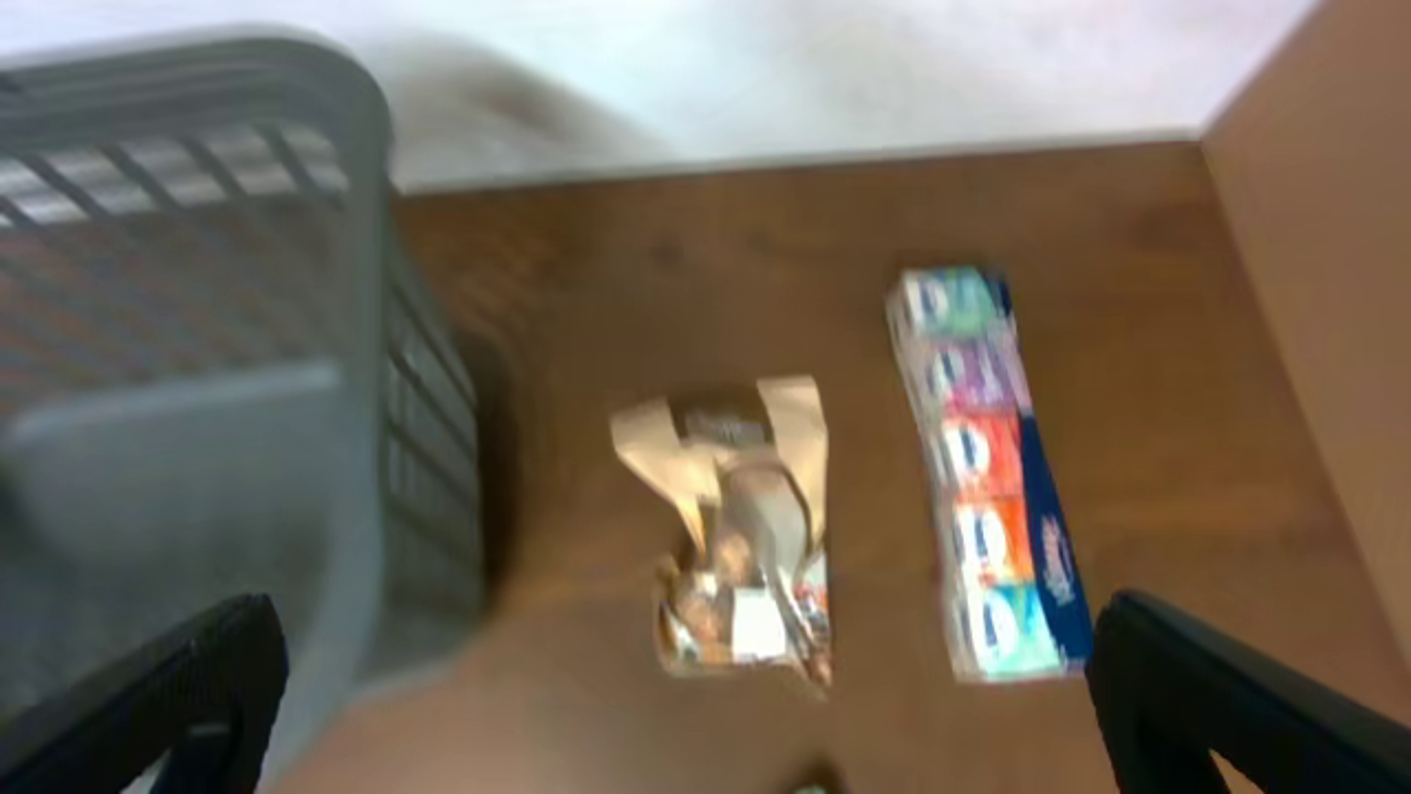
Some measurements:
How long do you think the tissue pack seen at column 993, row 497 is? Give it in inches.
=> About 11 inches.
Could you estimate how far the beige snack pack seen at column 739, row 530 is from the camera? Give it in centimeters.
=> About 45 centimeters.
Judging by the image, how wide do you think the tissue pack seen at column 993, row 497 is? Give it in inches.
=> About 3 inches.
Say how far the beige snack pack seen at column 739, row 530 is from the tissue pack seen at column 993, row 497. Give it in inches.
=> About 6 inches.
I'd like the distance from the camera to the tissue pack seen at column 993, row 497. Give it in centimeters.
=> About 44 centimeters.
